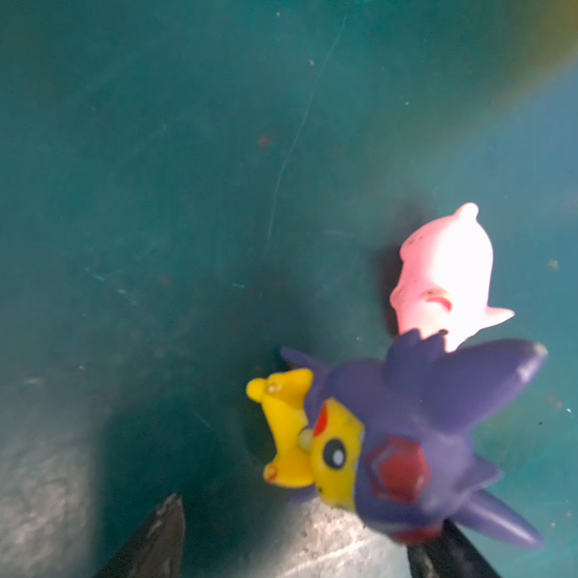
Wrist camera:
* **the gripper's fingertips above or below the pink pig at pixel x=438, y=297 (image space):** below
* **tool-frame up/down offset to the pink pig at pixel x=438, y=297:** 1.9 in up
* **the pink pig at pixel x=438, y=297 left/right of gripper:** right
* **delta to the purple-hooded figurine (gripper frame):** 0.7 in right, then 1.6 in up, then 0.8 in back
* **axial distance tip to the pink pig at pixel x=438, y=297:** 1.3 in
